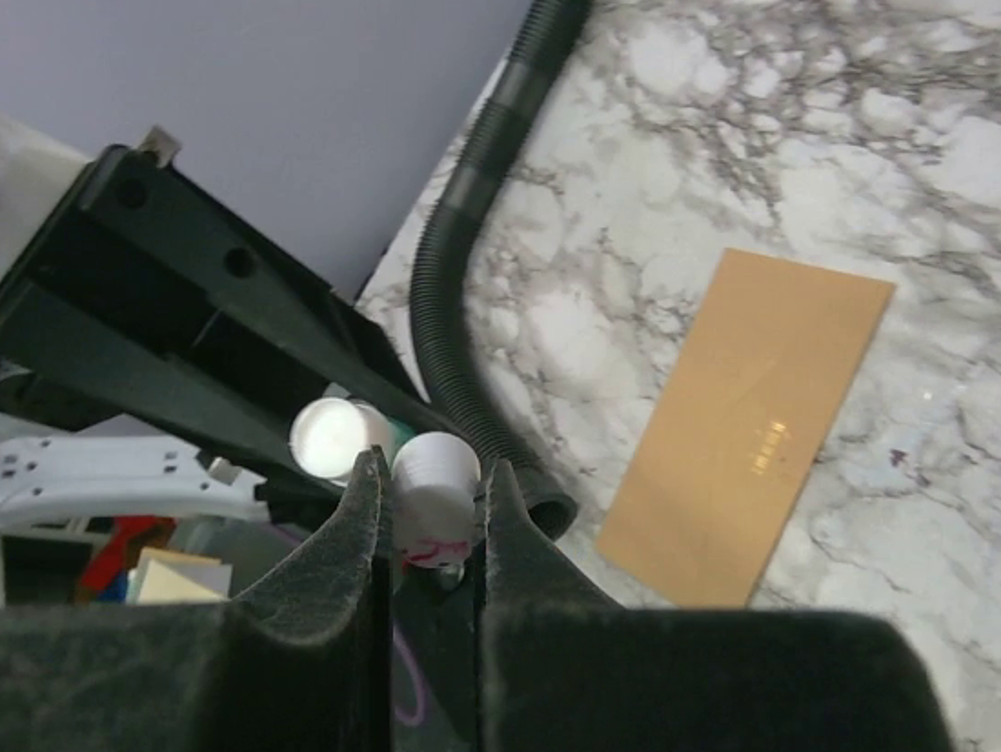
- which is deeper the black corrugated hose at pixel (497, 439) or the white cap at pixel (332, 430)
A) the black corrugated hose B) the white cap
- A
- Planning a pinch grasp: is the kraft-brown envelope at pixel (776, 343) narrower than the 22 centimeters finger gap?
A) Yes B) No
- A
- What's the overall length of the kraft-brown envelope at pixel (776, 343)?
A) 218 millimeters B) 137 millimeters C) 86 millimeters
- A
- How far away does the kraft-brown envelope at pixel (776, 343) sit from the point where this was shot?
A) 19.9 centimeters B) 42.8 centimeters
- B
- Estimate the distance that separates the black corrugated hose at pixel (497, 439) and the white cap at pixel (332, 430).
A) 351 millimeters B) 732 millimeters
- A
